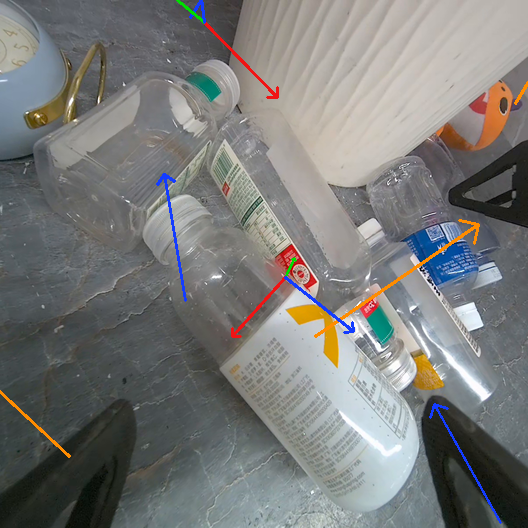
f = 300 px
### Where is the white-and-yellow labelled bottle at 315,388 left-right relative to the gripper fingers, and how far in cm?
right: 1.8

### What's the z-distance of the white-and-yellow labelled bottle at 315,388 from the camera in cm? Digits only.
14.4

